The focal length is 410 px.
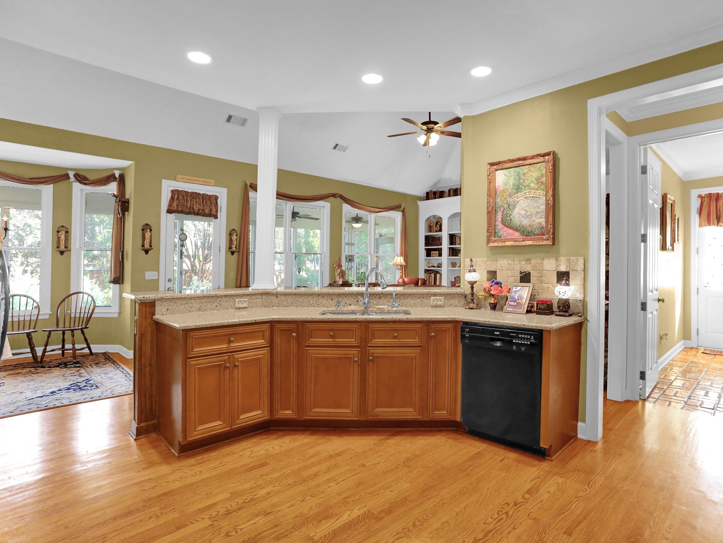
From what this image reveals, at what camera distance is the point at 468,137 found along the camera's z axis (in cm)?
393

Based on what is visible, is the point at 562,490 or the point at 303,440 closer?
the point at 562,490

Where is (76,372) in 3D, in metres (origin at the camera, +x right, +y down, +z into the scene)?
(-3.47, 1.23, 5.20)

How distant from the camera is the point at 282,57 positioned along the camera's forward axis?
10.3ft

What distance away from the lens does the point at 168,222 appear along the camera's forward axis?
6107 mm

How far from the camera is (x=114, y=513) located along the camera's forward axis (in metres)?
2.26

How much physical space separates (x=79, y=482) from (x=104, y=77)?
427 centimetres

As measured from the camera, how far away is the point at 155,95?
525 cm

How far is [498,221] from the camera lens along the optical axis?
370cm

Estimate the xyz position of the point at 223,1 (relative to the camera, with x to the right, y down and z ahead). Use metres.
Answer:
(-0.81, -1.59, 2.47)

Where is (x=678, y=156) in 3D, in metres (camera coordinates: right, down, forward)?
(4.31, -1.56, 5.44)

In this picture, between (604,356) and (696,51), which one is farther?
(604,356)

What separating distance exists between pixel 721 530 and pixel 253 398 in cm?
294

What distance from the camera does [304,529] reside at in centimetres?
210

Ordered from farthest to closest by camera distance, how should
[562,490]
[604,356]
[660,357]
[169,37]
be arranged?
[660,357], [604,356], [169,37], [562,490]

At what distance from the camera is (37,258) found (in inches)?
243

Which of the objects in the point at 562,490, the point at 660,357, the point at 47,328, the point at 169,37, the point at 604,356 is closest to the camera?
the point at 562,490

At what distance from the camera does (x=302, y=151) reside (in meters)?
6.85

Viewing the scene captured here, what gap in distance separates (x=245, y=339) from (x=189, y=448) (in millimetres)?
828

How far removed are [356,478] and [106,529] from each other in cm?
133

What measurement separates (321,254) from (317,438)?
4.69 m

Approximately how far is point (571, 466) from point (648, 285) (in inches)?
95.0

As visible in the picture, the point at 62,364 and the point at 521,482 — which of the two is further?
the point at 62,364
